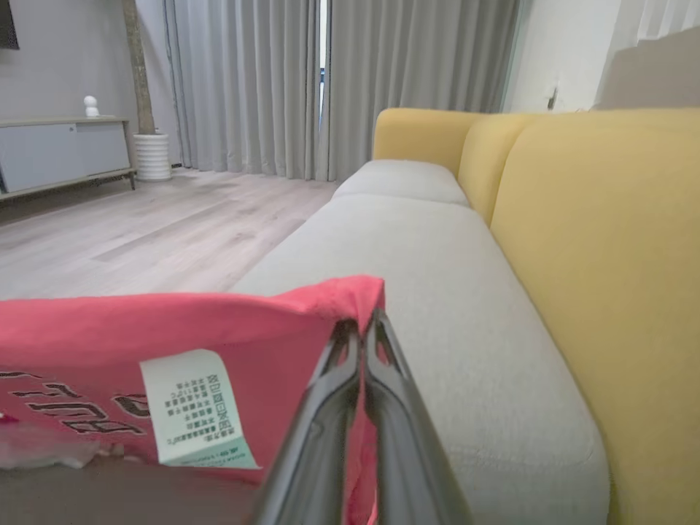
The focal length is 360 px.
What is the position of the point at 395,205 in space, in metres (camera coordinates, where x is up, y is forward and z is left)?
(0.177, 1.145, -0.143)

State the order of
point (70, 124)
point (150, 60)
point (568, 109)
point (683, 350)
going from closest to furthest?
1. point (683, 350)
2. point (568, 109)
3. point (70, 124)
4. point (150, 60)

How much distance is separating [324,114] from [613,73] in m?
2.506

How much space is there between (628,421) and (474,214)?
866 mm

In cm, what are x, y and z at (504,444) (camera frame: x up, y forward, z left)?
(-18.1, 33.8, -15.4)

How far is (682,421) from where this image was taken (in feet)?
1.010

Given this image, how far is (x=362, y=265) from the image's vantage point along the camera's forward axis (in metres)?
0.656

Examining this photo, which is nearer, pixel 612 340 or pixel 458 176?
pixel 612 340

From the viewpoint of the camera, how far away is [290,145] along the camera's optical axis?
135.72 inches

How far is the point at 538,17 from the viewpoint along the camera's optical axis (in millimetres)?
2217

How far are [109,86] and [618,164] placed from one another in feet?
11.028

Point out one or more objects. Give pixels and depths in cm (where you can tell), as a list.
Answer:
- garment (72,328)
- low cabinet (1,161): 177.3 cm
- white care label (197,407)
- pale wooden floor (130,233): 183.9 cm
- grey sofa seat (444,291): 59.6 cm
- white ribbed pot (152,157): 291.7 cm

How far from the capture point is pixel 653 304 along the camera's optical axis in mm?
378

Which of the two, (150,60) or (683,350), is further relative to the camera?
(150,60)

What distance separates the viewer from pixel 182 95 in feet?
11.493

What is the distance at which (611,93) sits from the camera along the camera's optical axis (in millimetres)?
1202

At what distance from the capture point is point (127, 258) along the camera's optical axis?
5.051 feet

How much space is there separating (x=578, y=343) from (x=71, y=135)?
272.0cm
